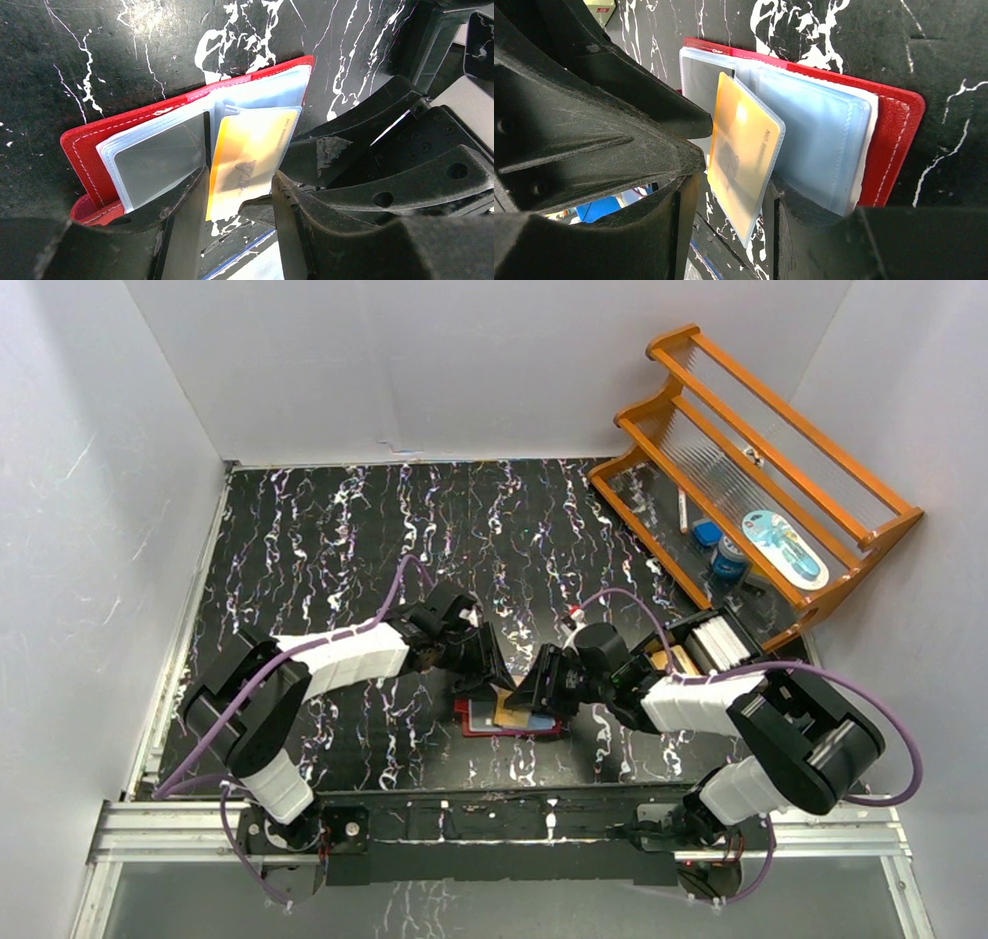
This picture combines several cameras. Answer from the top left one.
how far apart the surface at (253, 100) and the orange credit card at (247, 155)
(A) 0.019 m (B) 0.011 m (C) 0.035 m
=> C
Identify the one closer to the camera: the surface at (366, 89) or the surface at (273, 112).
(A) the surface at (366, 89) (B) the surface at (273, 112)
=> B
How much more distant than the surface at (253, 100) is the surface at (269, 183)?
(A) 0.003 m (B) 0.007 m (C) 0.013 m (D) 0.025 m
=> D
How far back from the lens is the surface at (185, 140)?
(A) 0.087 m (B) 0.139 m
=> B
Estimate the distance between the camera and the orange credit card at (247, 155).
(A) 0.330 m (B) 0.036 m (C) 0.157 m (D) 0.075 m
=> C
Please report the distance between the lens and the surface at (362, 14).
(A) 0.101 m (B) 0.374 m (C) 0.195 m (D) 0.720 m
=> C
